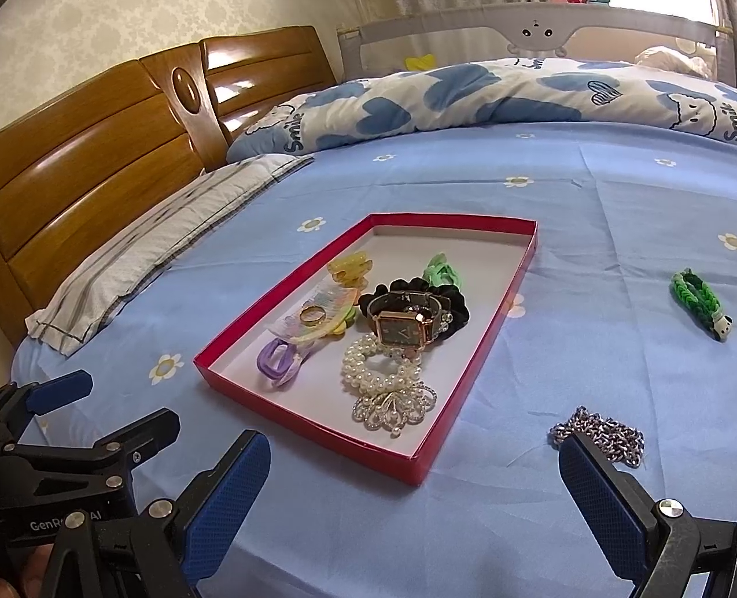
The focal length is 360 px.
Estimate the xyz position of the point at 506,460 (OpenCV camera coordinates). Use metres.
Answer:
(0.073, 0.086, 0.166)

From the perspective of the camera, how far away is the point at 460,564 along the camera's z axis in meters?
0.12

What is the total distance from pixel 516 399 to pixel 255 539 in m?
0.18

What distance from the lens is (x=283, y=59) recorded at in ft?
4.35

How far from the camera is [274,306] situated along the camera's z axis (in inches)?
13.40

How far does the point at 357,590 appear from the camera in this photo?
0.13 m

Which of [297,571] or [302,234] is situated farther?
[302,234]

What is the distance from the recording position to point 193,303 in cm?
43.1

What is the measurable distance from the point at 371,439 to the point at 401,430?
1.9cm

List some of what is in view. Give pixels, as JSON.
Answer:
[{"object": "headboard", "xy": [87, 166]}, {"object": "tray", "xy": [312, 420]}]

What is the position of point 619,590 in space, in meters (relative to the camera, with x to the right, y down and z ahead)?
(0.105, 0.125, 0.085)

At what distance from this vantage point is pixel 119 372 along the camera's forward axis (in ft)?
1.13

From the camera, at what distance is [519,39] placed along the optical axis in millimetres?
1160

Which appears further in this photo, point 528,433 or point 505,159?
point 505,159

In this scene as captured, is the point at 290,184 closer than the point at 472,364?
No

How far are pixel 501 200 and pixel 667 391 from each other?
13.48 inches

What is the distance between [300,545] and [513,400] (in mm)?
151

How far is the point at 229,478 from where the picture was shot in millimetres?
82
